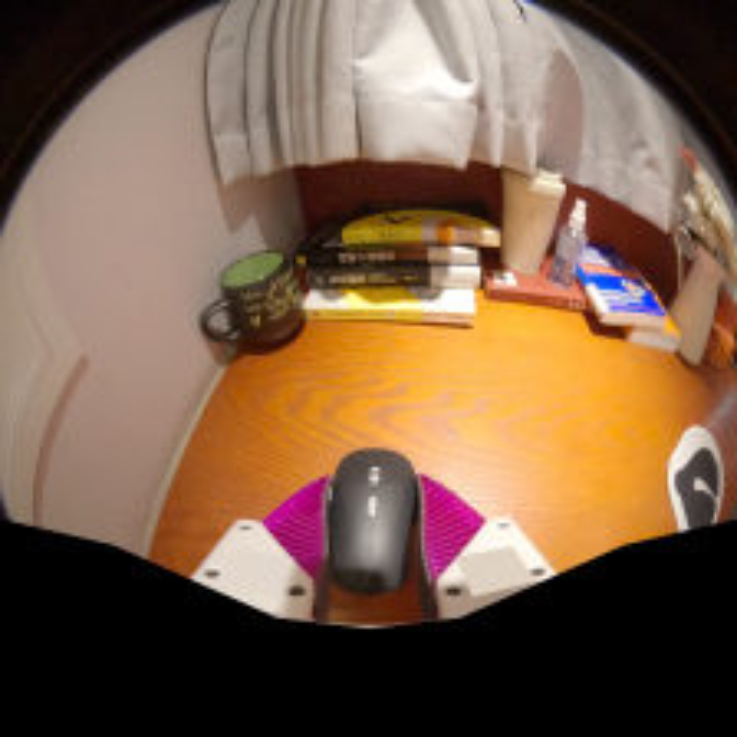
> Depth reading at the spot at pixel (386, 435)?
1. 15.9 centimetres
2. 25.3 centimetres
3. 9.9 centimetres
2
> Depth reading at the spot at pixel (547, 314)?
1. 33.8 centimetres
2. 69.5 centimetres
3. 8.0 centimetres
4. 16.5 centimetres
1
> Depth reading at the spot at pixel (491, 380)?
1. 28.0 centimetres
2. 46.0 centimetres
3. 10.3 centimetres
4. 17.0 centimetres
1
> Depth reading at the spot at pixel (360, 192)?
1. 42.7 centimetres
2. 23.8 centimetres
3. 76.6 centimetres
1
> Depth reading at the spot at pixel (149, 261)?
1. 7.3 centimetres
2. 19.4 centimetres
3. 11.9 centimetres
2
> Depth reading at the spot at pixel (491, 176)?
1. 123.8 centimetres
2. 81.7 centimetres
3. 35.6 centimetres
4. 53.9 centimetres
3
